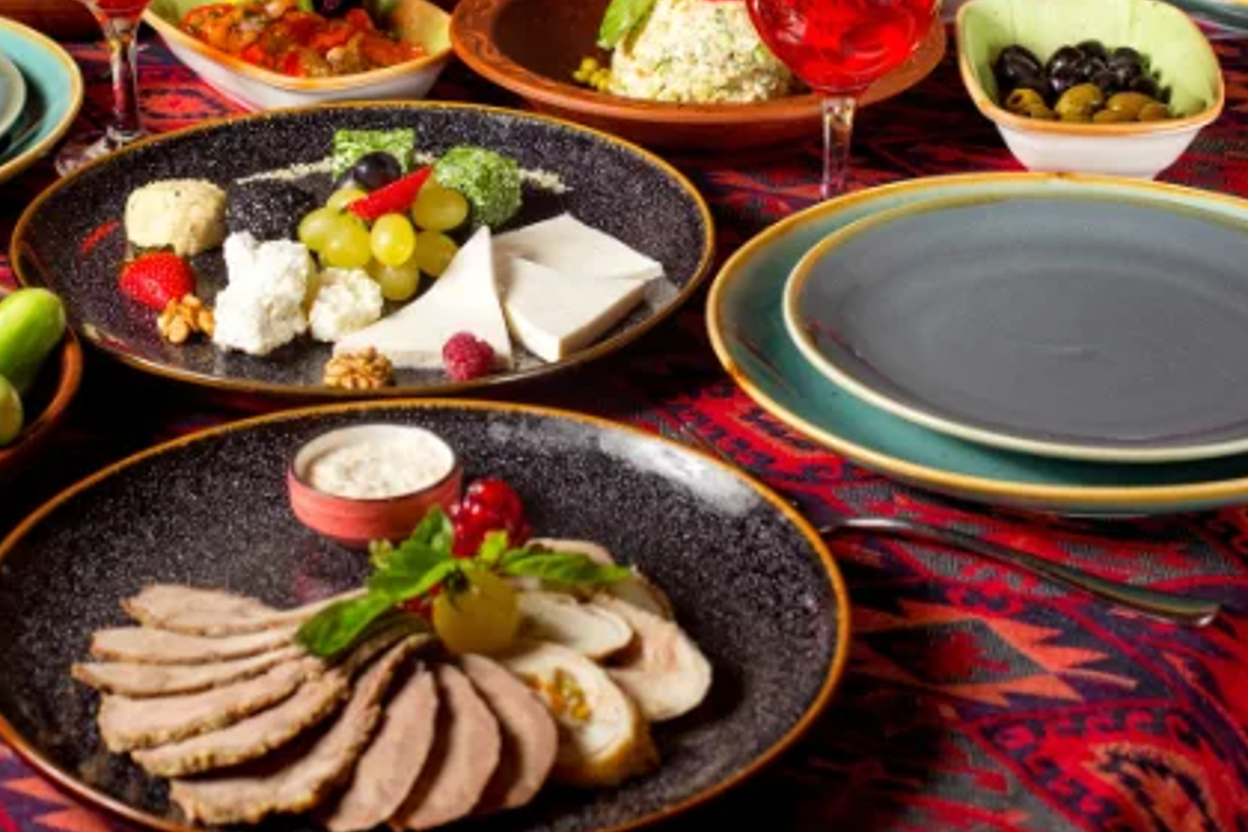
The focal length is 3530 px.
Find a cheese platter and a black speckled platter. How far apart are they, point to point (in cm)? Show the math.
Cheese platter: at (369, 251), depth ≈ 143.7 cm
Black speckled platter: at (298, 138), depth ≈ 156.3 cm
Offset across the image ≈ 5.9 cm
Depth offset = 156.3 - 143.7 = 12.6 cm
Distance = √(offset across the image² + depth offset²) = √(5.9² + 12.6²) = 13.9 cm
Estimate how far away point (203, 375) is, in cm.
134.1
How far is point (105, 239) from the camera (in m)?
1.477
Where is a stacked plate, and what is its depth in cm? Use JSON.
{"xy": [1083, 343], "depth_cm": 135.4}
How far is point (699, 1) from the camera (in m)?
1.583
